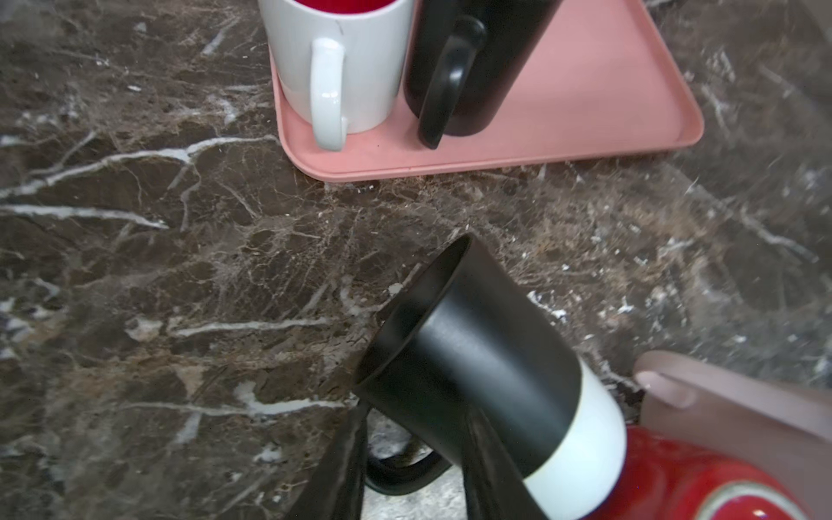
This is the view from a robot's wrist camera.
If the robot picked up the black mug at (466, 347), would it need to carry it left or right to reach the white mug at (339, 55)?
left
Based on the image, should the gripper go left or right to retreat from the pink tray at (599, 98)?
left
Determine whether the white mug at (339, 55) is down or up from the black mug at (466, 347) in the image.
up
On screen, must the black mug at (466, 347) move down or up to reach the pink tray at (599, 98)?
up
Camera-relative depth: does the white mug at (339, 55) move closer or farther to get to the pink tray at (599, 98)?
farther
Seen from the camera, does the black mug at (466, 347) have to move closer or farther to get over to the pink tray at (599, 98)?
farther
